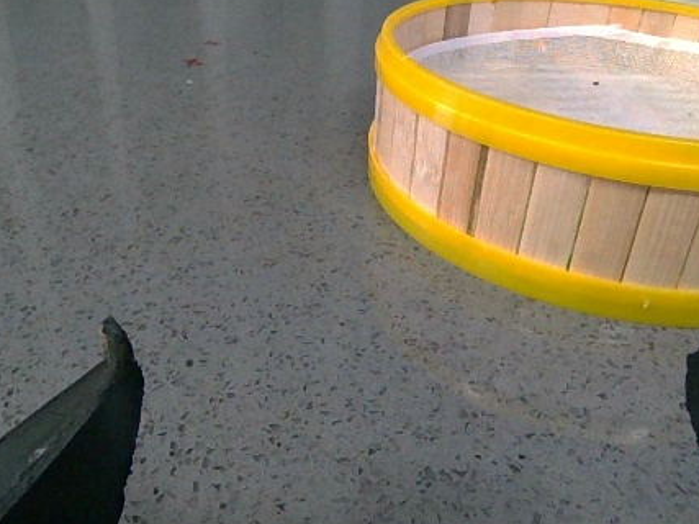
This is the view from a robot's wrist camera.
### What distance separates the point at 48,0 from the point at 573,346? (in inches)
22.5 inches

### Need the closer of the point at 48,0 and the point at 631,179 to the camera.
the point at 631,179

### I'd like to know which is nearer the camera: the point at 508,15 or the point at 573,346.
the point at 573,346

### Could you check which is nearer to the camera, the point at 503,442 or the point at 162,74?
the point at 503,442

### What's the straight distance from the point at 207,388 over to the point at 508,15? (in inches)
11.1 inches

